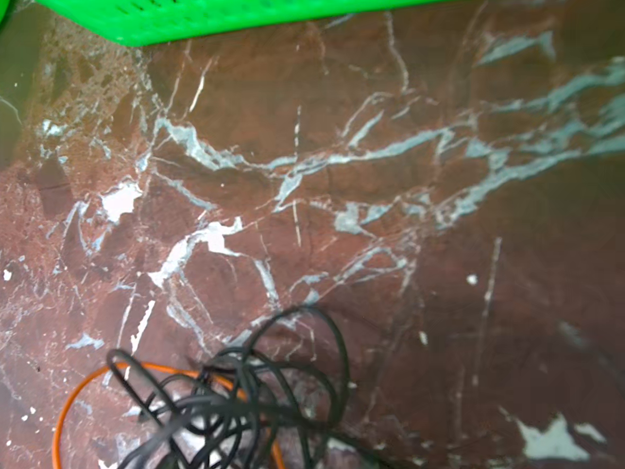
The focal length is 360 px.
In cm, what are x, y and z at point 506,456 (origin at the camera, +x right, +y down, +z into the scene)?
(4.5, 4.9, 8.8)

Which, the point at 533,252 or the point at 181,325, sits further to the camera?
the point at 181,325

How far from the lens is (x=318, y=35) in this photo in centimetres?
12.9

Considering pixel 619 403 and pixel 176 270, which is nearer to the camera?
pixel 619 403

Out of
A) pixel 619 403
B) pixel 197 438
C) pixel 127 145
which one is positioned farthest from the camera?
pixel 127 145

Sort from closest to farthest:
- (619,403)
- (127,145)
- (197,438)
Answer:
(619,403) < (197,438) < (127,145)

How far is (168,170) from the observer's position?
13.8 centimetres

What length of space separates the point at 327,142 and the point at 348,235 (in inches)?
1.17

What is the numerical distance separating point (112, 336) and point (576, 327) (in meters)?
0.146

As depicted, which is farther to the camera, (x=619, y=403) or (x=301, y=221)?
(x=301, y=221)

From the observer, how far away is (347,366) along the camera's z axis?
0.103m

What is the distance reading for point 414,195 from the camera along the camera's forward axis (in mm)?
108

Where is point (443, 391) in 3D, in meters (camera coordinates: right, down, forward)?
(0.033, 0.038, 0.095)

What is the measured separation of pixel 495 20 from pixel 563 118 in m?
0.032

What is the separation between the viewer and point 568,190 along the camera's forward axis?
3.83 inches

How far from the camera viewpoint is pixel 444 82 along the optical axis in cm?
11.2

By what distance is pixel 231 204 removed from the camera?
126 mm

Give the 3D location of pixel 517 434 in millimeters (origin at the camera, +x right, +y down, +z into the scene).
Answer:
(48, 44, 89)

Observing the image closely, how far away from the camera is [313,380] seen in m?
0.105

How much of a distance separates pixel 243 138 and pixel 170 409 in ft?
0.305

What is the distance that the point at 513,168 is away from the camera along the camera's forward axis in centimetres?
10.2

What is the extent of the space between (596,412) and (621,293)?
0.025m

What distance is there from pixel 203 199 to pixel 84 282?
66 millimetres
